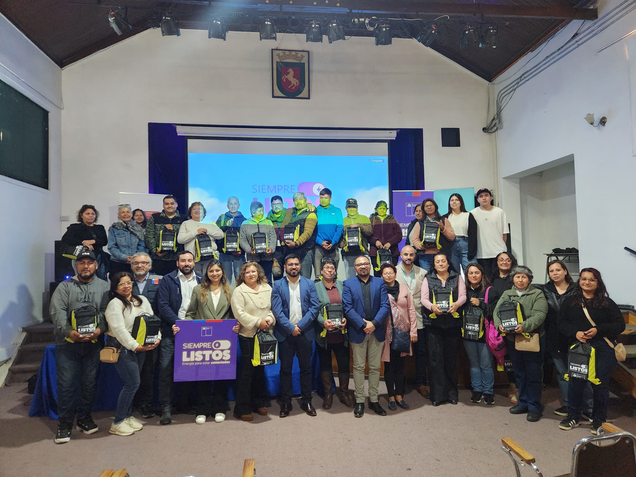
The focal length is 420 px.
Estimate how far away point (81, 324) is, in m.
3.770
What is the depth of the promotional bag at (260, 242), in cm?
590.0
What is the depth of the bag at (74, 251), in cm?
555.0
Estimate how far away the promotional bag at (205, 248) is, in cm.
556.0
